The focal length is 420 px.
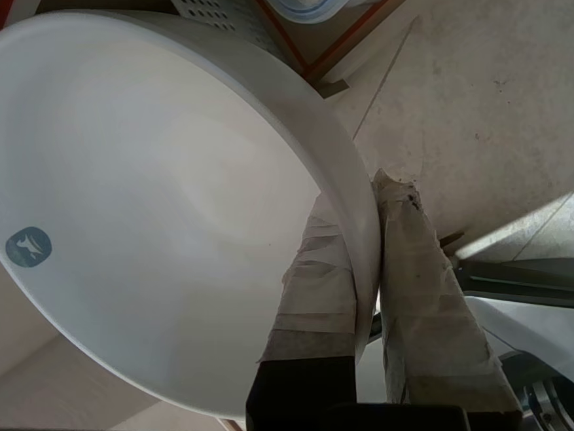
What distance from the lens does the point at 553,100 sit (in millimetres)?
558

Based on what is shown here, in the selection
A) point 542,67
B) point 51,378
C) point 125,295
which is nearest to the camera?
point 125,295

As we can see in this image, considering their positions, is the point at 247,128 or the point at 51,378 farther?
the point at 51,378

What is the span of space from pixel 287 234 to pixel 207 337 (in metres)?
0.054

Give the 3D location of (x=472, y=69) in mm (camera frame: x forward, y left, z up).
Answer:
(592, -271, 213)

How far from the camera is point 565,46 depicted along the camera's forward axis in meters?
0.529

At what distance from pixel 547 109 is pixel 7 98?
0.637 meters

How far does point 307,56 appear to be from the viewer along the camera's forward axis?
0.619 m

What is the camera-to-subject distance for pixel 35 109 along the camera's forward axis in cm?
14.1

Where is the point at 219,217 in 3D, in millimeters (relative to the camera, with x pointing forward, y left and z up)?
(181, 28, -1)

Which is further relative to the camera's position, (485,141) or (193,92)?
(485,141)

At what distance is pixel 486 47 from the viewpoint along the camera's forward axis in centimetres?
57.4

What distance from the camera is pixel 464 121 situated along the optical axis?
0.624 meters

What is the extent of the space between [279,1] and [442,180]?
16.35 inches

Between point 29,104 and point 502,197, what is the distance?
655 mm

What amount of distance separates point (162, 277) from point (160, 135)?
61 millimetres

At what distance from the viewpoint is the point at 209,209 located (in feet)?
0.589

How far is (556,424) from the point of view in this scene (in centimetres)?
51.1

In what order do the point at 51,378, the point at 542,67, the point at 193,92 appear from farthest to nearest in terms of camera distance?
the point at 51,378 > the point at 542,67 > the point at 193,92

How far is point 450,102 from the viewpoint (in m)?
0.624

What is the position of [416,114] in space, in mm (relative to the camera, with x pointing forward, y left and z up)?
(654, -206, 160)

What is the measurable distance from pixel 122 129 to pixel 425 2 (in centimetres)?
49.4

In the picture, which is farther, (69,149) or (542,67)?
(542,67)
